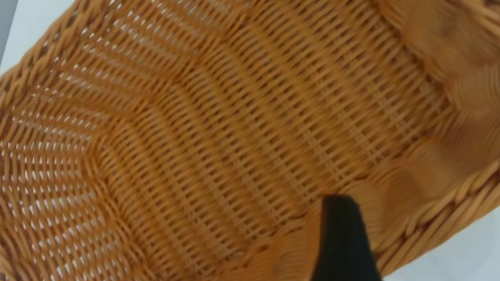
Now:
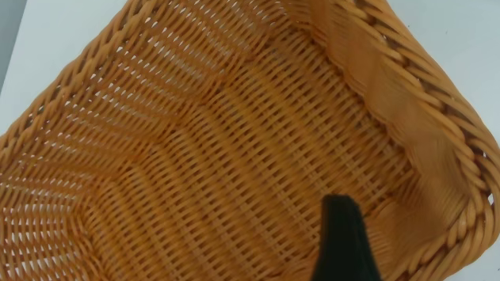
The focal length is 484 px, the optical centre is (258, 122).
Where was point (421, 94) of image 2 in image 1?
[480, 9]
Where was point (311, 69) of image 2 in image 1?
[343, 1]
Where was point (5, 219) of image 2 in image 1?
[18, 156]
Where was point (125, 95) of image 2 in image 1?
[145, 25]
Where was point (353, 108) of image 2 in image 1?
[389, 43]
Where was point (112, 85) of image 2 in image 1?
[131, 13]
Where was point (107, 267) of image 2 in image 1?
[123, 210]
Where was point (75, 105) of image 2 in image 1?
[92, 35]
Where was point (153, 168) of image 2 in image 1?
[171, 109]
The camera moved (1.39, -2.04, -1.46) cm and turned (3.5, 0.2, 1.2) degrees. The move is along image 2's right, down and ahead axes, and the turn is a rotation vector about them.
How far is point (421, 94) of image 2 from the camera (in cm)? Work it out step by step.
In image 1: (480, 9)
Lens distortion: small
Without the rotation = (480, 9) rotated by (-3.5, -0.2, -1.2) degrees = (473, 35)
Parallax in y = 35 - 94 = -59 px
Pixels from centre = 35 - 122 = -87 px
Depth = (focal length * move down - pixels from centre * move ahead) / parallax = (484 * (-2.04) - (-87) * (-1.46)) / (-59) = (-987.36 - 127.02) / (-59) = -1114.38 / (-59) = 18.9 cm
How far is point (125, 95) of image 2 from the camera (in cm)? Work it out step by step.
In image 1: (145, 25)
Lens distortion: small
Without the rotation = (145, 25) rotated by (-3.5, -0.2, -1.2) degrees = (143, 58)
Parallax in y = 58 - 95 = -37 px
Pixels from centre = 58 - 122 = -64 px
Depth = (focal length * move down - pixels from centre * move ahead) / parallax = (484 * (-2.04) - (-64) * (-1.46)) / (-37) = (-987.36 - 93.44) / (-37) = -1080.8 / (-37) = 29.2 cm
